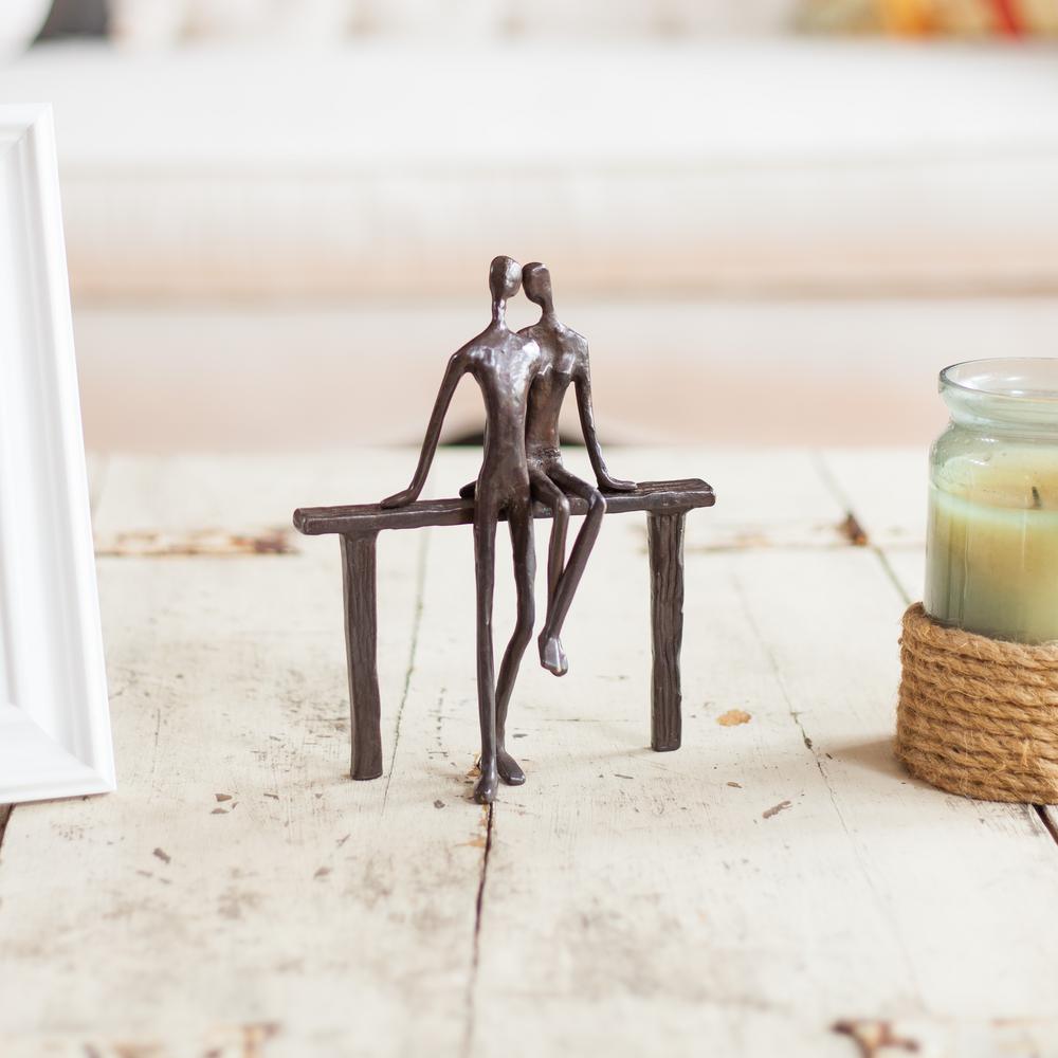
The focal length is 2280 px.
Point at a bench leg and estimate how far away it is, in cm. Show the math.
Position in the image: (363, 653)
Edge pixels: (357, 536), (367, 778)
Span in pixels = √((367 - 357)² + (778 - 536)²) = 242 px
Actual span ≈ 9.4 cm
Depth = focal length · actual span / span in pixels = 2280 · 9.4 / 242 = 88.6 cm
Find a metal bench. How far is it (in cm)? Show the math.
Position in the image: (462, 513)
Edge pixels: (345, 605), (681, 580)
Span in pixels = √((681 - 345)² + (605 - 580)²) = 337 px
Actual span ≈ 13.2 cm
Depth = focal length · actual span / span in pixels = 2280 · 13.2 / 337 = 89.3 cm
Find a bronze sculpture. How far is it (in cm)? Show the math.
Position in the image: (514, 498)
Edge pixels: (476, 799), (548, 274)
Span in pixels = √((548 - 476)² + (799 - 274)²) = 530 px
Actual span ≈ 20.3 cm
Depth = focal length · actual span / span in pixels = 2280 · 20.3 / 530 = 87.3 cm
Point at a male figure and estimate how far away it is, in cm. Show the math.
Position in the image: (496, 498)
Edge pixels: (492, 799), (496, 257)
Span in pixels = √((496 - 492)² + (799 - 257)²) = 542 px
Actual span ≈ 20.6 cm
Depth = focal length · actual span / span in pixels = 2280 · 20.6 / 542 = 86.7 cm
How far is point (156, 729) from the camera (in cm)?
96.1
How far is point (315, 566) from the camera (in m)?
1.151
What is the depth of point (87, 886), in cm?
84.1
